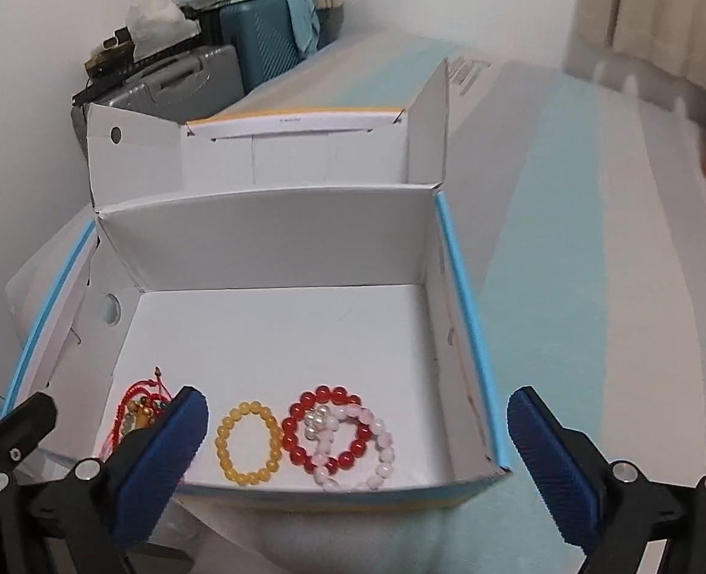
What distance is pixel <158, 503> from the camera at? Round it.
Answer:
I'd estimate 7 cm.
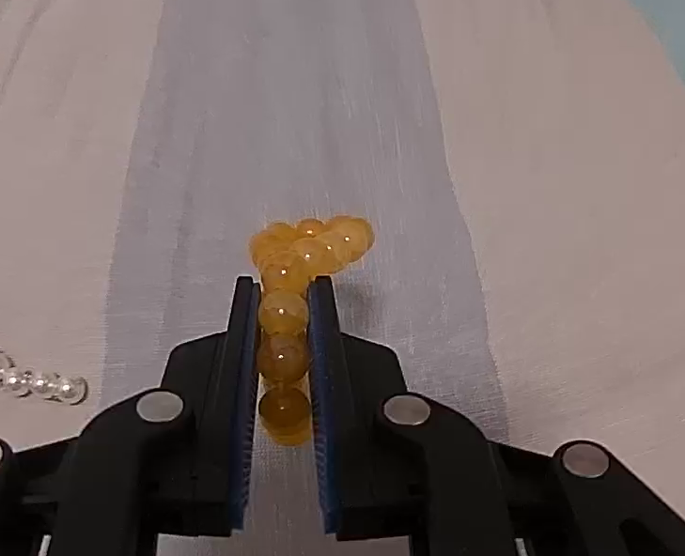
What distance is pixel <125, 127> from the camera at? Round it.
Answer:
I'd estimate 26 cm.
